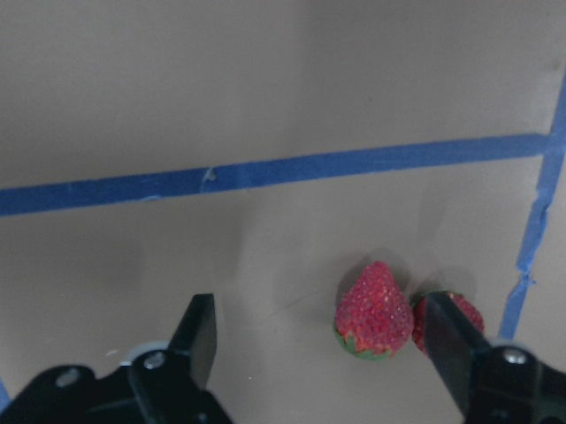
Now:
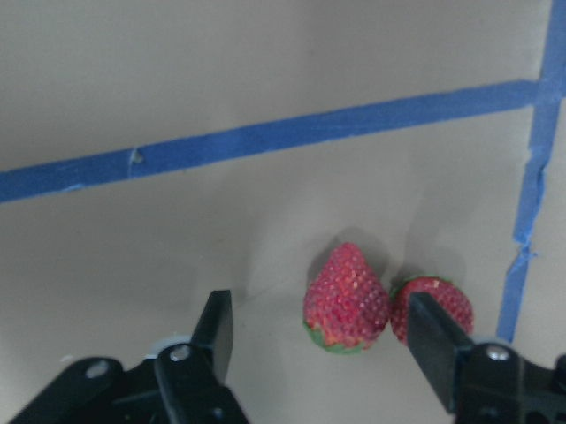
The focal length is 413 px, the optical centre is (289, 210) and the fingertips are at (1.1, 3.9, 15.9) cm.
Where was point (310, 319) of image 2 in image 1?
[343, 328]
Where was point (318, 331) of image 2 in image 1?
[350, 338]
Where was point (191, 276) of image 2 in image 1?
[237, 284]
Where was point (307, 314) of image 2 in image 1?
[340, 323]
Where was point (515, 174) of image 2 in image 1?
[523, 211]
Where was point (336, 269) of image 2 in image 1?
[369, 284]
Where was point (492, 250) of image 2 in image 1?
[498, 275]
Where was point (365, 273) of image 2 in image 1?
[394, 289]
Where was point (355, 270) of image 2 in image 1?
[386, 286]
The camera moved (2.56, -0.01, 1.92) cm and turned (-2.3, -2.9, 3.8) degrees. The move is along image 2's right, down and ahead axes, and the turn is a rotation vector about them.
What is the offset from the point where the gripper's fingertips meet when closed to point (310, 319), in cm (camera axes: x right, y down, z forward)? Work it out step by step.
Match in image 1: (343, 328)
Lens distortion: small
Corrected for the turn = (343, 328) rotated by (2.3, 2.9, -3.8) degrees = (371, 307)
Disparity in x = 371 - 310 = 61 px
Pixels from centre = 371 - 289 = 82 px
Depth = (focal length * move right - pixels from centre * move ahead) / disparity = (413 * 2.56 - 82 * 1.92) / 61 = (1057.28 - 157.44) / 61 = 899.84 / 61 = 14.8 cm
Right of the camera = (x - centre x) * depth / focal length = (310 - 289) * 14.8 / 413 = 0.8 cm
Down from the camera = (y - centre y) * depth / focal length = (319 - 210) * 14.8 / 413 = 3.9 cm
From the fingertips = (right, down, depth) - fingertips = (0.8, 3.9, 14.8) - (1.1, 3.9, 15.9) = (-0.3, 0.0, -1.1) cm
Between the fingers? yes
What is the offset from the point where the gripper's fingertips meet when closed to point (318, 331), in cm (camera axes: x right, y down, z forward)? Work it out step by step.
Match in image 1: (350, 338)
Lens distortion: small
Corrected for the turn = (350, 338) rotated by (2.3, 2.9, -3.8) degrees = (379, 316)
Disparity in x = 379 - 318 = 61 px
Pixels from centre = 379 - 289 = 90 px
Depth = (focal length * move right - pixels from centre * move ahead) / disparity = (413 * 2.56 - 90 * 1.92) / 61 = (1057.28 - 172.8) / 61 = 884.48 / 61 = 14.5 cm
Right of the camera = (x - centre x) * depth / focal length = (318 - 289) * 14.5 / 413 = 1.0 cm
Down from the camera = (y - centre y) * depth / focal length = (331 - 210) * 14.5 / 413 = 4.2 cm
From the fingertips = (right, down, depth) - fingertips = (1.0, 4.2, 14.5) - (1.1, 3.9, 15.9) = (-0.1, 0.3, -1.4) cm
Between the fingers? yes
